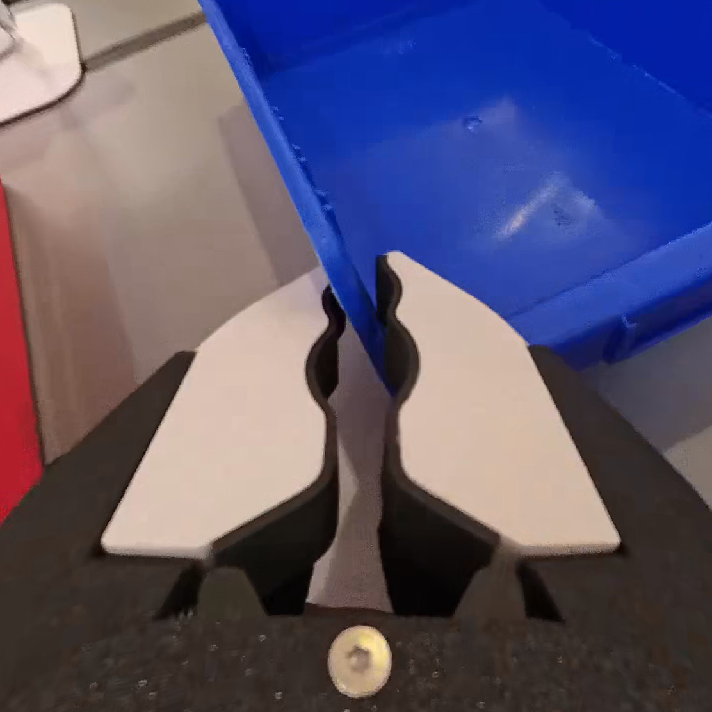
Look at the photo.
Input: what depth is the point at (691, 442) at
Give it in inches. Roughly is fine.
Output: It's about 7 in away.
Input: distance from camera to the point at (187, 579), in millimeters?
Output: Estimated at 64 mm.
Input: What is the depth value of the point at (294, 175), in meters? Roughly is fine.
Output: Roughly 0.12 m from the viewpoint.
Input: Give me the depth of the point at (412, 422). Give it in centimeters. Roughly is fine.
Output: Its depth is about 8 cm.
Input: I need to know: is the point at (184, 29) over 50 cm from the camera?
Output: No.
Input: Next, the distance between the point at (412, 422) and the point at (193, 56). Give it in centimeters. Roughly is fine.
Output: 39 cm
